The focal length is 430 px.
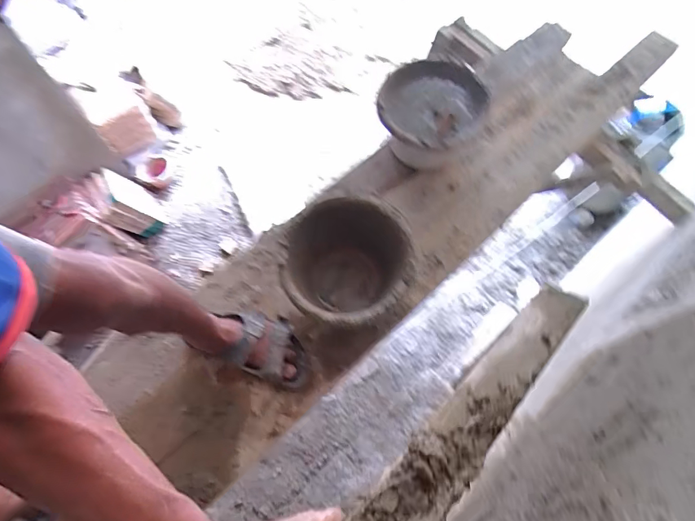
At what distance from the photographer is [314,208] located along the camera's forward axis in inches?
34.79

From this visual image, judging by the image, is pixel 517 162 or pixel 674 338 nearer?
pixel 674 338

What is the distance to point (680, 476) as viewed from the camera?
321mm

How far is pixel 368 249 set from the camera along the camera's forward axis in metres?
0.924

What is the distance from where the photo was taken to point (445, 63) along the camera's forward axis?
3.256 ft

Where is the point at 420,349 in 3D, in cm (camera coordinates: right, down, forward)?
(48.1, 58.5, 285.6)

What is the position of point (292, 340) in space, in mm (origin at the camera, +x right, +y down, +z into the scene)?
(-112, 163, 880)

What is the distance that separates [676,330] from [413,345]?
2.354 metres

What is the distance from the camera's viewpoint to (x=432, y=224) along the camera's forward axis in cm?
101.1

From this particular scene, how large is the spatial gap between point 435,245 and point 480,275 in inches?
78.64

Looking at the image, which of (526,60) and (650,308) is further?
(526,60)

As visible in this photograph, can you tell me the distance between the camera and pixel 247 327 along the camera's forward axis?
844mm

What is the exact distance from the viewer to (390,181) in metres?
1.086

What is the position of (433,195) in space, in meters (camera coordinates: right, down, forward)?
(0.201, -0.151, 1.013)

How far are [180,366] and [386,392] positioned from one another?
205.6 centimetres

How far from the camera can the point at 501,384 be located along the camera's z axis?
1.428 ft

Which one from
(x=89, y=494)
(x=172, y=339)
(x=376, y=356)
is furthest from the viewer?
(x=376, y=356)

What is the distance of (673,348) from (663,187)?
0.778m

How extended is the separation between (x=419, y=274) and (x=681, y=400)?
1.772 feet

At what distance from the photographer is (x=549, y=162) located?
105.1 cm

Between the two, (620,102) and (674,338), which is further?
(620,102)

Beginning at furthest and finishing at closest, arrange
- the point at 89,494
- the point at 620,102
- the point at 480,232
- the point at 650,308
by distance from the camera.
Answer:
the point at 620,102
the point at 480,232
the point at 650,308
the point at 89,494

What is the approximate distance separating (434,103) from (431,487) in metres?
0.799
